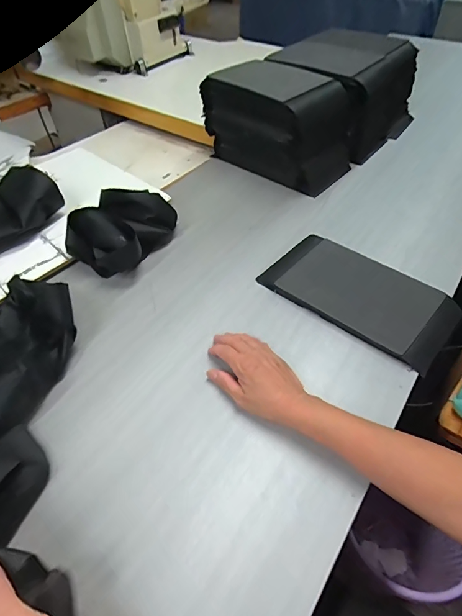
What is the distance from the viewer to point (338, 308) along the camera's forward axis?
0.589m

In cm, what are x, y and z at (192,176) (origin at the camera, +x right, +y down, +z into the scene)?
(-8.9, -30.0, 91.1)

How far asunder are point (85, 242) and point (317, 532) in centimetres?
52.5

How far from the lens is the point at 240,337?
546mm

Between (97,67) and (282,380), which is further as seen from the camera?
(97,67)

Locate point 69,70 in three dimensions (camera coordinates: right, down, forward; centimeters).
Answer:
(-49.7, -73.0, 122.7)

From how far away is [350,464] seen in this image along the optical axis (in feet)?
1.435

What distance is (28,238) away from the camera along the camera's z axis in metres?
0.724

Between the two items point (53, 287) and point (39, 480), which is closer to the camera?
point (39, 480)

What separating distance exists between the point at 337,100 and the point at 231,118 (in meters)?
0.214

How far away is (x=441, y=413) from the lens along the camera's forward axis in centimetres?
82.1

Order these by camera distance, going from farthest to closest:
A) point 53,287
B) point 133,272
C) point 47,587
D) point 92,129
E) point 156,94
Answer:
point 92,129
point 156,94
point 133,272
point 53,287
point 47,587

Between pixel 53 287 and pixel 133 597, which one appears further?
pixel 53 287

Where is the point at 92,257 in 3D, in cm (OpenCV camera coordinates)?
(-22.6, -8.3, 65.3)

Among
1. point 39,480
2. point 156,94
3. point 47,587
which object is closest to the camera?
point 47,587

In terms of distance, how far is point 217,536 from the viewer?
420mm

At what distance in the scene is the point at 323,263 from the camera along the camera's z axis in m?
0.651

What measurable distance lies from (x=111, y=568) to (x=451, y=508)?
33.7 cm

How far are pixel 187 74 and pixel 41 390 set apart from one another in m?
1.022

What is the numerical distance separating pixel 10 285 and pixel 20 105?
95.2cm

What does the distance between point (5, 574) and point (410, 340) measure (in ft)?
1.646

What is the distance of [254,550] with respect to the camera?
407mm

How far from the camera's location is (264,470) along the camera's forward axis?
454 mm
